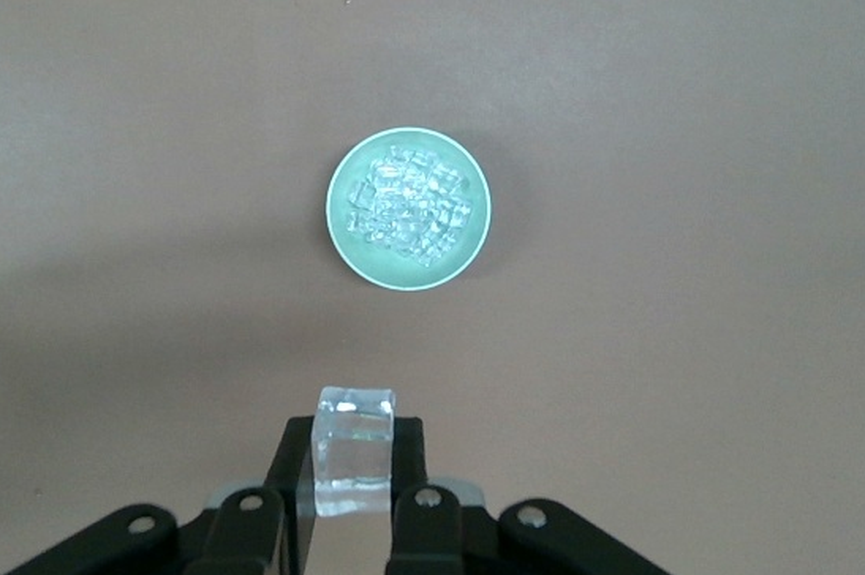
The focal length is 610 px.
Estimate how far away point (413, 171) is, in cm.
52.6
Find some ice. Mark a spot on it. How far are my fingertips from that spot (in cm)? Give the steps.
Where the fingertips would meet: at (353, 451), depth ≈ 16.4 cm
Ice: at (353, 422), depth ≈ 14.6 cm
Ahead = object depth - fingertip depth = 14.6 - 16.4 = -1.8 cm
Right of the fingertips ≈ 0.1 cm
Down from the fingertips ≈ -1.3 cm
Distance = sqrt(ahead^2 + right^2 + down^2) = sqrt((-1.8)^2 + 0.1^2 + (-1.3)^2) = 2.2 cm
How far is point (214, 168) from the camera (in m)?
0.551
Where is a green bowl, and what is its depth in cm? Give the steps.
Position in the image: (378, 264)
Edge pixels: (326, 209), (491, 209)
Size in the image = 491 - 326 = 165 px
Physical size ≈ 13.6 cm
Depth = focal length * physical size / size in the image = 610 * 13.6 / 165 = 50.3 cm
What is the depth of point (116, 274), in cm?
56.7
